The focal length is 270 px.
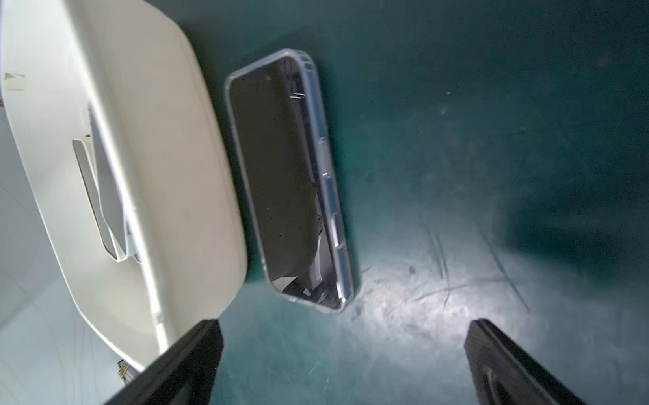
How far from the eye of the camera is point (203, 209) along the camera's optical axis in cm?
18.7

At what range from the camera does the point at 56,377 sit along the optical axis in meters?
0.69

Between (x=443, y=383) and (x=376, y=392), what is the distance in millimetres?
51

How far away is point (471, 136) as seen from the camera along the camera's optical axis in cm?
10.7

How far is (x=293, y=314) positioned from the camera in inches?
8.43

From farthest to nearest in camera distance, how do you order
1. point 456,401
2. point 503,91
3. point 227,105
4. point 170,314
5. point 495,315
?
1. point 227,105
2. point 170,314
3. point 456,401
4. point 495,315
5. point 503,91

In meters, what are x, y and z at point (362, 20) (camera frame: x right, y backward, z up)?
(0.018, -0.123, 0.082)

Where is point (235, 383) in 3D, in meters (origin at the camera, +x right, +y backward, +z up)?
(-0.099, -0.313, -0.188)

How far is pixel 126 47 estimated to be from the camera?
15.8 centimetres

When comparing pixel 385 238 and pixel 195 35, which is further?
pixel 195 35

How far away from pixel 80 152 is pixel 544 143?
0.45 metres

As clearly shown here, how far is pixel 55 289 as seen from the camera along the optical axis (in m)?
0.68

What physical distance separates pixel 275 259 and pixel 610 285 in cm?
17.7

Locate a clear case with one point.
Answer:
(291,186)

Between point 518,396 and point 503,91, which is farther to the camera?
point 503,91

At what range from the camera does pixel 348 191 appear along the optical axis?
152 millimetres

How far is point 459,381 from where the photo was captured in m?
0.14

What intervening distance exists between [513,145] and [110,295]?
441mm
